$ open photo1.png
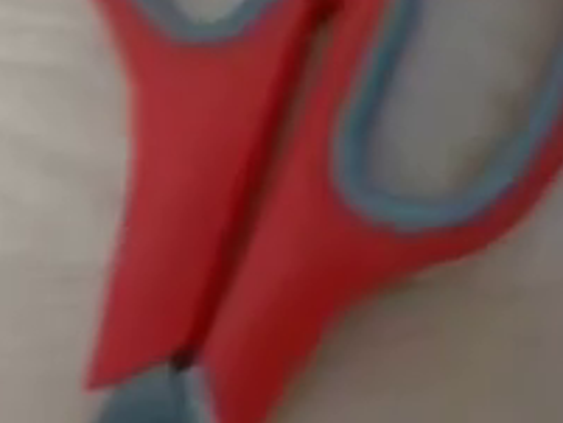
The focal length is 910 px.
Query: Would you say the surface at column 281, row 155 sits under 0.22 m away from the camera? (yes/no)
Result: Yes
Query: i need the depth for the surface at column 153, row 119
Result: Roughly 0.118 m
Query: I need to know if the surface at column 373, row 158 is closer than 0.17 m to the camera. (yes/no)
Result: Yes
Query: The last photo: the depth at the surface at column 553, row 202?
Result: Roughly 0.117 m
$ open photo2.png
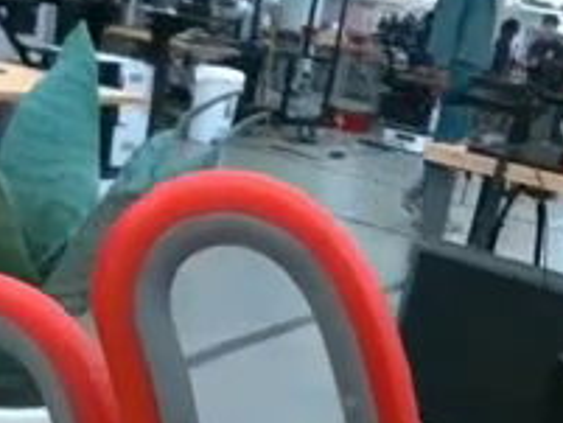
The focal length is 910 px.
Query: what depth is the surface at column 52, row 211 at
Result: Roughly 0.451 m
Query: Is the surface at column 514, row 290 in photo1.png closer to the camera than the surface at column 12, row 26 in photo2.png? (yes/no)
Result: Yes
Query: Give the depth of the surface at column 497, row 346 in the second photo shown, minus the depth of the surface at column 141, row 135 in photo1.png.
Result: 2.405 m
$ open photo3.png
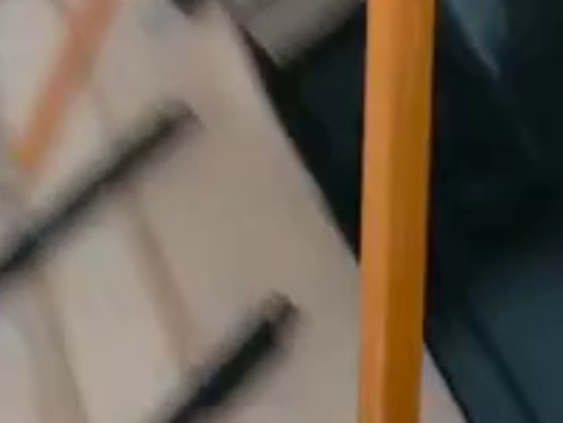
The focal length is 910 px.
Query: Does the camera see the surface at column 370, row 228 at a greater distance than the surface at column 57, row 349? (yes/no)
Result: No
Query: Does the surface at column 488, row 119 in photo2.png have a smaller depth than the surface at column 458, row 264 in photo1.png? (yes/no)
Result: No
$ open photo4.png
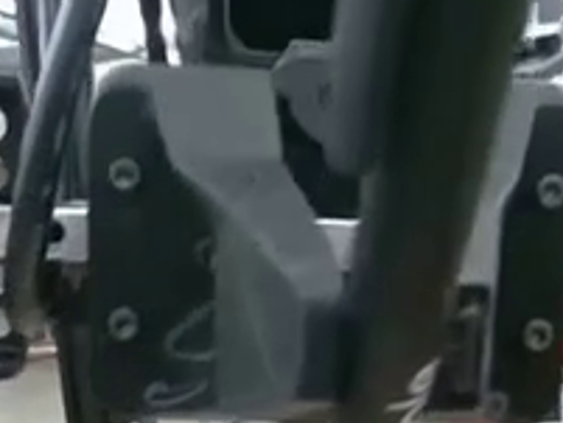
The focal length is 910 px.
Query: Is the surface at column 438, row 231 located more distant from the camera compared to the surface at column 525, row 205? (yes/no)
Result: No
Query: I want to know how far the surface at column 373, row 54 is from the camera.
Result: Roughly 0.076 m
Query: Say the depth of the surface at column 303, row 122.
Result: Roughly 0.166 m
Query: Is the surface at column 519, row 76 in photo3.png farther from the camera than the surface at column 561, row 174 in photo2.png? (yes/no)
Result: No
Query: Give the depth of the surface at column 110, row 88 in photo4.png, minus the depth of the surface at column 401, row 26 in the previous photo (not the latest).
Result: 0.052 m
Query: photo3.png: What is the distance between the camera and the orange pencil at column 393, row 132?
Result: Roughly 0.096 m
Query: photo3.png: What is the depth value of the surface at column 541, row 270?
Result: Roughly 0.258 m
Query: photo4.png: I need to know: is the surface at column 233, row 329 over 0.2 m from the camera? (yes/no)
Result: No
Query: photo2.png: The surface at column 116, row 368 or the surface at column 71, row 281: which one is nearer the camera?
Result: The surface at column 116, row 368
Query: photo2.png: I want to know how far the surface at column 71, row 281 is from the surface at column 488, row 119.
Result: Roughly 2.675 m
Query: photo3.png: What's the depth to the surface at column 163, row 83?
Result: Roughly 0.378 m
